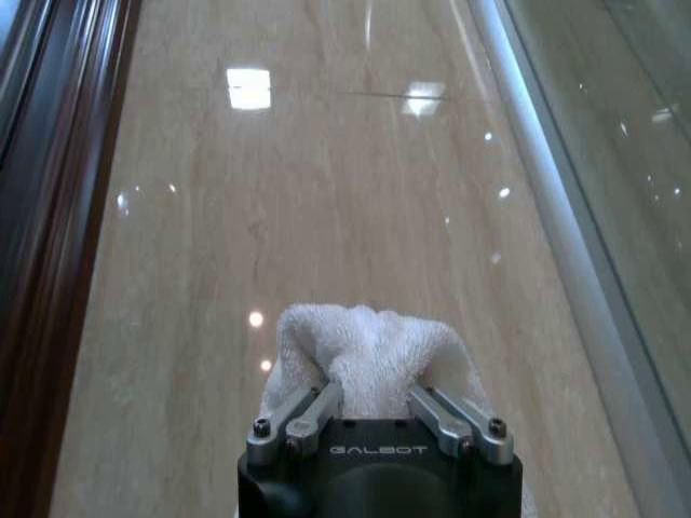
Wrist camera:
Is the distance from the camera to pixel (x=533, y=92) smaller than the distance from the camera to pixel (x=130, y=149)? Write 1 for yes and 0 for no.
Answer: 0
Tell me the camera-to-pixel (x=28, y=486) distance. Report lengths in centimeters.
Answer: Pixel (x=28, y=486) sits about 24.3 centimeters away.
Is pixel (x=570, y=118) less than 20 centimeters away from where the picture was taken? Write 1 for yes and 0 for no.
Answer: 0
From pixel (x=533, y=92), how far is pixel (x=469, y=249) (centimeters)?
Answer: Best guess: 21.8 centimeters.
